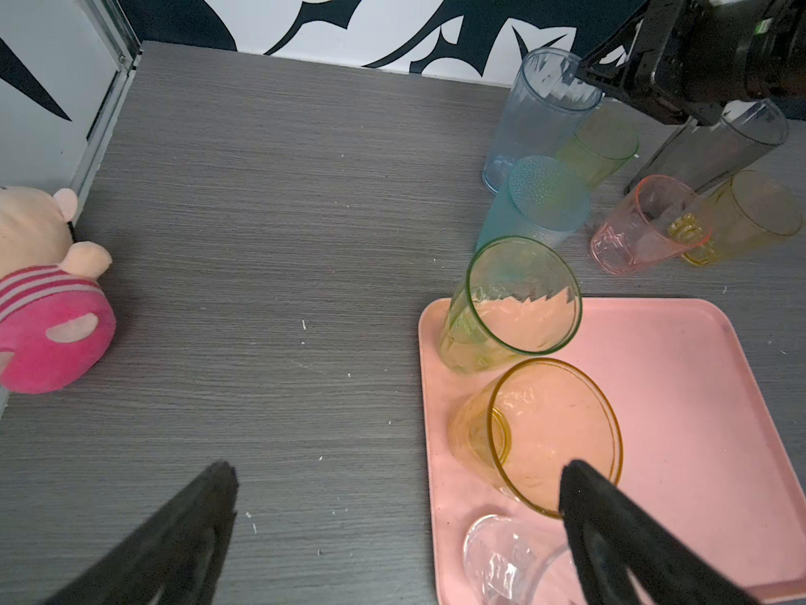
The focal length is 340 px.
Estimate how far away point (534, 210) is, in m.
0.297
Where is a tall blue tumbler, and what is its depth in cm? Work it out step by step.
Pixel: (532, 129)
Opposite edges: (506, 101), (562, 146)
Span in pixels = √((562 − 506)² + (146 − 101)²) = 72 px
Actual span ≈ 7.2 cm
Depth = focal length × actual span ÷ span in pixels = 340 × 7.2 ÷ 72 = 34.0 cm
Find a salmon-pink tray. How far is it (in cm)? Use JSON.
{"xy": [707, 471], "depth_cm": 34.2}
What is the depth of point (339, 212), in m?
0.407
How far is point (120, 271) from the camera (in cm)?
34.6
